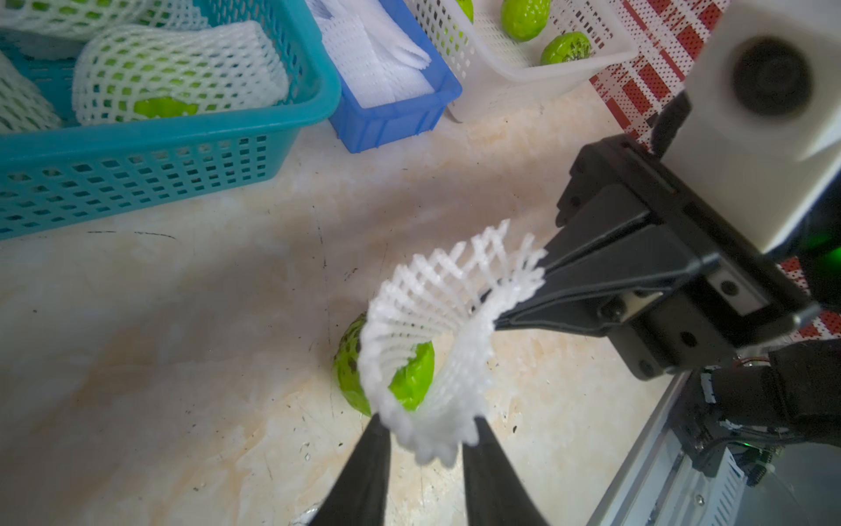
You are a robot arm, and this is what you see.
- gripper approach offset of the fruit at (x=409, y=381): 7.1 cm
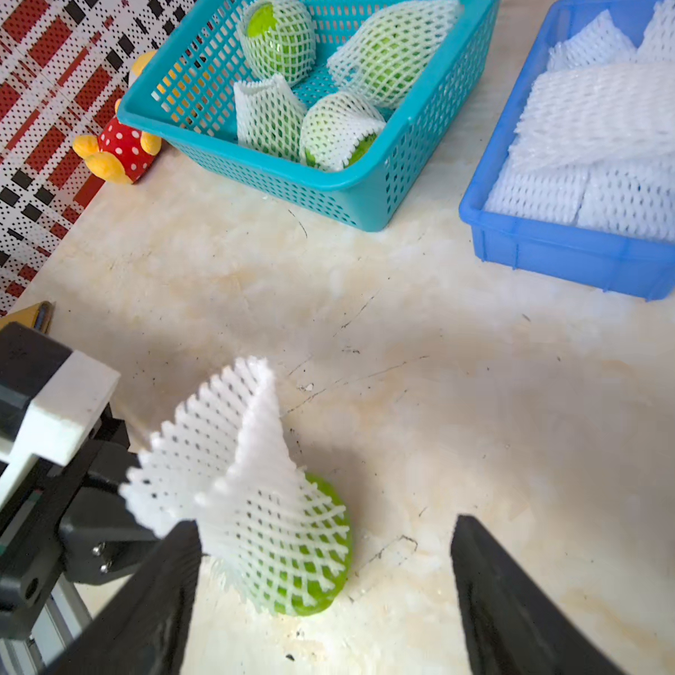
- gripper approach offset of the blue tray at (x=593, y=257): 16.3 cm
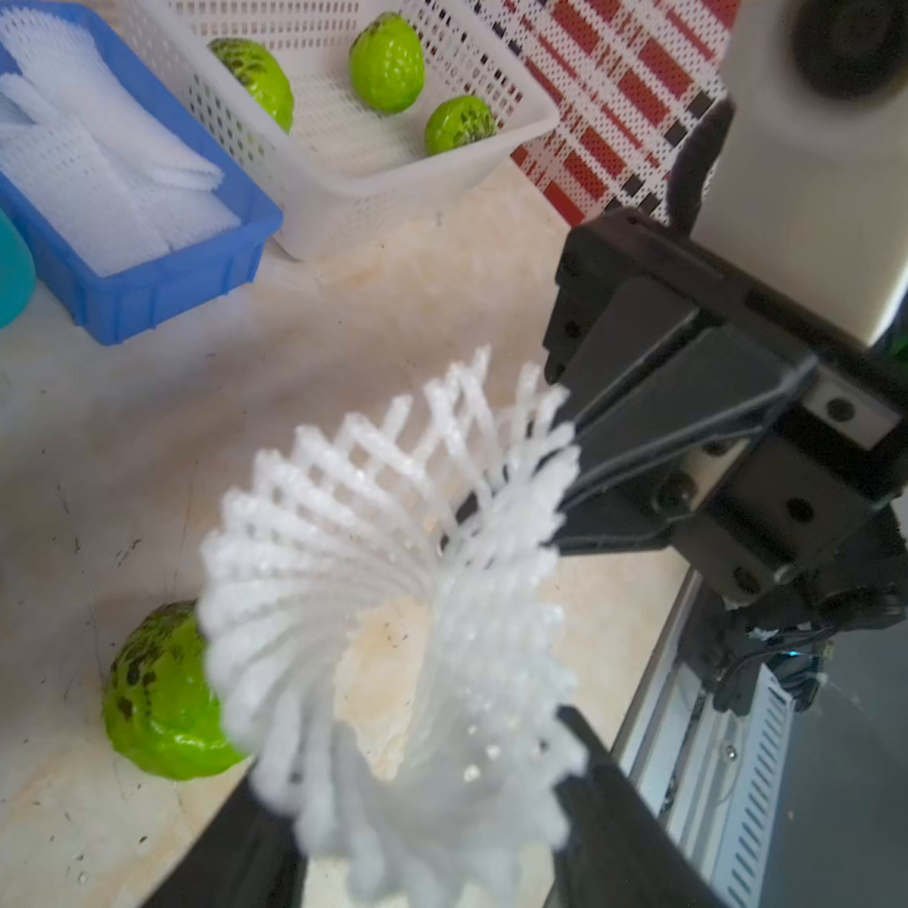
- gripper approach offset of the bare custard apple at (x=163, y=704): 6.9 cm
